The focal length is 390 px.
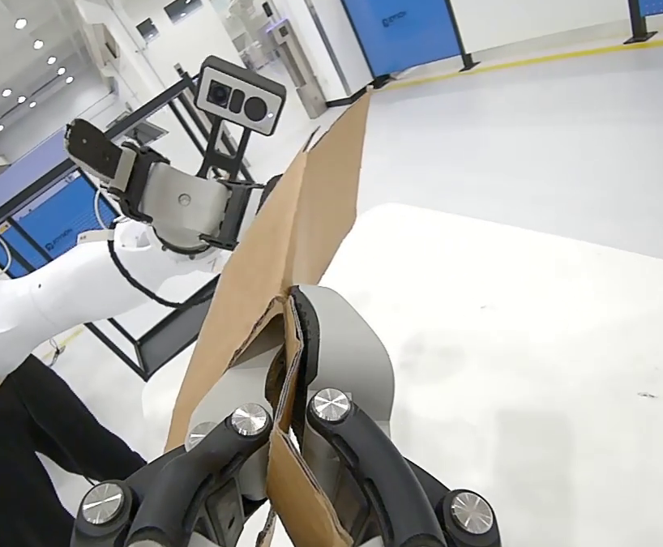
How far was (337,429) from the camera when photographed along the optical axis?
0.267 ft

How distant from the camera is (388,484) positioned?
0.071 metres

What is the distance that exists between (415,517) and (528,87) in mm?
3187

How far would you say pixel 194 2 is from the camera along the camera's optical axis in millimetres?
5626

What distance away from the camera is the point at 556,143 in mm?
2034

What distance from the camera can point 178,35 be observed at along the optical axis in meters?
5.319

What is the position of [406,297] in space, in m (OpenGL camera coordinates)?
(0.094, -0.039, -0.544)

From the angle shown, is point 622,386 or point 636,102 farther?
point 636,102

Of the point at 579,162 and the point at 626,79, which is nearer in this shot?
the point at 579,162

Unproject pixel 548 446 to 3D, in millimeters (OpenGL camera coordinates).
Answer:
(173, -141, -312)

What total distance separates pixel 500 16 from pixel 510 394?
141.99 inches

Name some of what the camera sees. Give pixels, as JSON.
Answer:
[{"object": "cardboard", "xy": [288, 376]}]

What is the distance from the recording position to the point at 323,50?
4.234 metres

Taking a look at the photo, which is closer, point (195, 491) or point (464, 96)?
point (195, 491)

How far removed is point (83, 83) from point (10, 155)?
153.3 centimetres

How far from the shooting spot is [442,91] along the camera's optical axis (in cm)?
355.3

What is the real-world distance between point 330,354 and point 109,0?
6818 millimetres

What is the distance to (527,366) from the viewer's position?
37.8 cm
